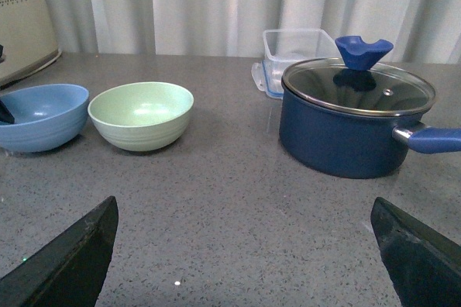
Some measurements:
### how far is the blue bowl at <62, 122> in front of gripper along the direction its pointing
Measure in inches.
Roughly 9.7 inches ahead of the tips.

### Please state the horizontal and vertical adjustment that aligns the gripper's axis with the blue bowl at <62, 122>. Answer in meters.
It's 0.187 meters left and 0.098 meters down in the gripper's frame.

